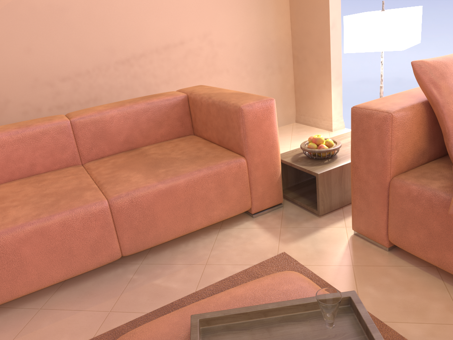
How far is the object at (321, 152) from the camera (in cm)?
230.5
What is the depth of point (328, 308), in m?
0.921
